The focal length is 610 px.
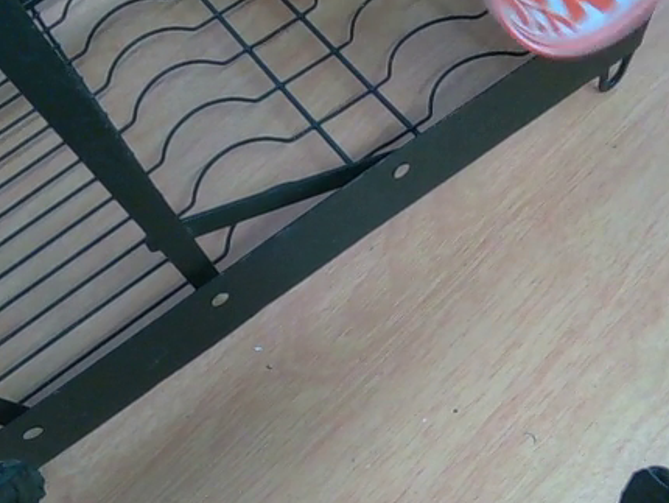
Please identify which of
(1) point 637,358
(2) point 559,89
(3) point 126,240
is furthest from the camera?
(3) point 126,240

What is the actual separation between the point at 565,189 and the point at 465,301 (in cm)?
8.0

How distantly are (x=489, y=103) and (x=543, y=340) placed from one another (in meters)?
0.112

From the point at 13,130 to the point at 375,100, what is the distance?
0.233 meters

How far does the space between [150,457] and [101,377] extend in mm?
56

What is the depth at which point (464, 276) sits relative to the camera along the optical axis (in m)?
0.307

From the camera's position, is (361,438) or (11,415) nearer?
(11,415)

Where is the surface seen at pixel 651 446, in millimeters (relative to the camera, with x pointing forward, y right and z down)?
(262, 138, 85)

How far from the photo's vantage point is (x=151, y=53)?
15.74 inches

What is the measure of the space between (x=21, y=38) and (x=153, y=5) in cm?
31.3

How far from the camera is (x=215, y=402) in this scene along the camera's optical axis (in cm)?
29.9

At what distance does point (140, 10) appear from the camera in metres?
0.416

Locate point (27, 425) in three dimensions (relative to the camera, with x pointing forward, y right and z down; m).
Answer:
(0.252, -0.131, 0.074)

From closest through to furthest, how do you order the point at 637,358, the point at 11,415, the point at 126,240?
the point at 11,415, the point at 637,358, the point at 126,240

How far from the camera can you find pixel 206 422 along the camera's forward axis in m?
0.296

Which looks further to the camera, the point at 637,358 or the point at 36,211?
the point at 36,211

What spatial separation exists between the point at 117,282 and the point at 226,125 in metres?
0.113

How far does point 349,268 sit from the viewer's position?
12.53 inches

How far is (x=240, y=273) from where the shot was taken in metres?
0.264

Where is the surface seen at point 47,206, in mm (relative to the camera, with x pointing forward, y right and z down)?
(363, -172, -27)

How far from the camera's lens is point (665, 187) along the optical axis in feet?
1.017

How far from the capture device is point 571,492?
25.9 centimetres

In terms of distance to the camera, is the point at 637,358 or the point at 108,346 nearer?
the point at 637,358
